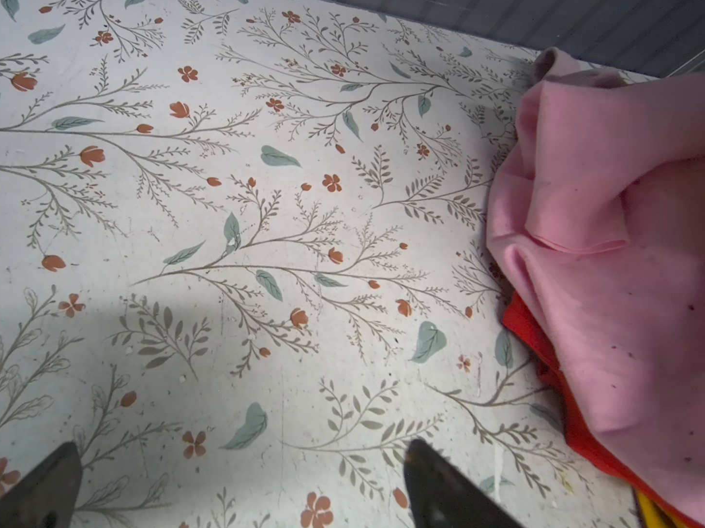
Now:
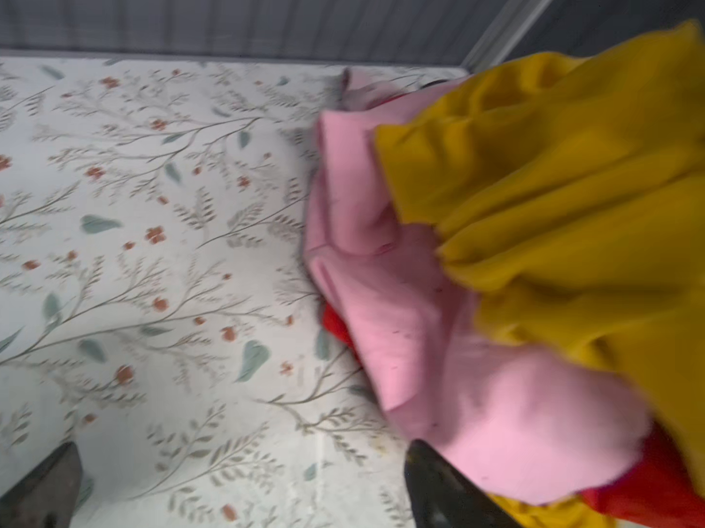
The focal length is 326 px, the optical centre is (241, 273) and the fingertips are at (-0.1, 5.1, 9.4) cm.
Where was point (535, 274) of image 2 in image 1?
out of view
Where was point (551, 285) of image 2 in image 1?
out of view
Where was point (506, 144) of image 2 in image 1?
out of view
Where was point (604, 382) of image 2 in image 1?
out of view
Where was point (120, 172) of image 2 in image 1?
[299, 110]
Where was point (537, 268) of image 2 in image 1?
out of view
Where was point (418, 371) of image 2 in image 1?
[645, 396]
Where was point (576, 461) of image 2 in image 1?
out of view
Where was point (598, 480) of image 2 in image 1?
out of view
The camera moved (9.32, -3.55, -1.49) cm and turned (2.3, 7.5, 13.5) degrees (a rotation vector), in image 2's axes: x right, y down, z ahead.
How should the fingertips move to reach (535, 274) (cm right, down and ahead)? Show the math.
Same point in image 1: out of view, so can't triangulate
Depth ≈ 15.7 cm
Right of the camera = (x - centre x) × depth / focal length = (535 - 241) × 15.7 / 326 = 14.2 cm
Down from the camera = (y - centre y) × depth / focal length = (274 - 273) × 15.7 / 326 = 0.0 cm
From the fingertips = (right, down, depth) - fingertips = (14.2, 0.0, 15.7) - (-0.1, 5.1, 9.4) = (14.3, -5.1, 6.3) cm
Would closing now pinch that exact spot? no
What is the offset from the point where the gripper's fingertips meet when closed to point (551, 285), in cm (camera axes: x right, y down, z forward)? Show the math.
Same point in image 1: out of view, so can't triangulate
Depth ≈ 15.5 cm
Right of the camera = (x - centre x) × depth / focal length = (551 - 241) × 15.5 / 326 = 14.7 cm
Down from the camera = (y - centre y) × depth / focal length = (285 - 273) × 15.5 / 326 = 0.6 cm
From the fingertips = (right, down, depth) - fingertips = (14.7, 0.6, 15.5) - (-0.1, 5.1, 9.4) = (14.8, -4.5, 6.1) cm
Would closing now pinch that exact spot? no
